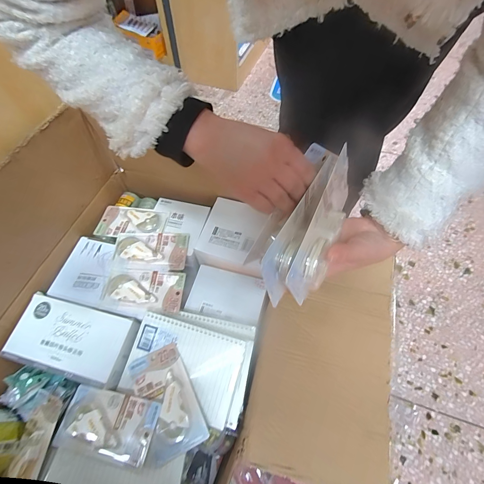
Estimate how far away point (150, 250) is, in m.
0.607
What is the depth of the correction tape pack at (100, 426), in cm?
45.0
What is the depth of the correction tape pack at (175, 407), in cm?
47.2
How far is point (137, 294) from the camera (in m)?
0.562
